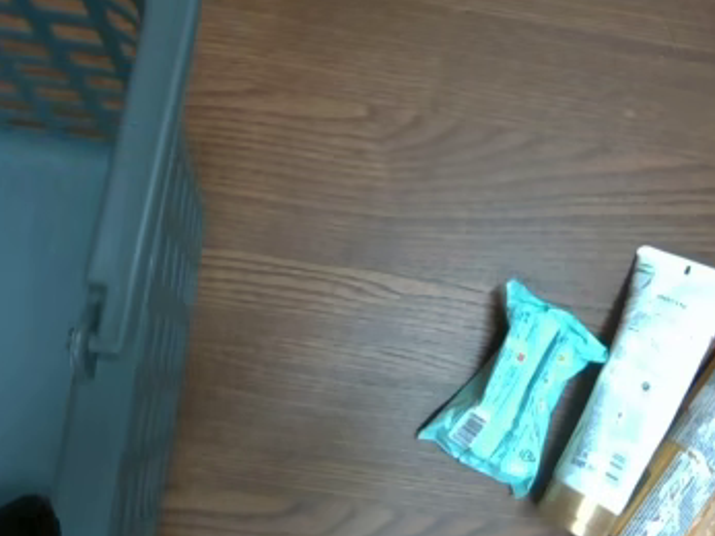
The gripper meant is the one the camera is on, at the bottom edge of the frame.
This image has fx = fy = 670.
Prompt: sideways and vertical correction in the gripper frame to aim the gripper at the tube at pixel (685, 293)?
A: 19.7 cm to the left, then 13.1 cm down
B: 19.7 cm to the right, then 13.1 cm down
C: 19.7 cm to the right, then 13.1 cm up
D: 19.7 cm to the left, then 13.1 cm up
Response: B

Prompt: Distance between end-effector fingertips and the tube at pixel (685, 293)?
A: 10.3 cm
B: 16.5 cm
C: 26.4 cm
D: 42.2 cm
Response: D

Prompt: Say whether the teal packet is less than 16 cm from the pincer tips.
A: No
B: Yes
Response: A

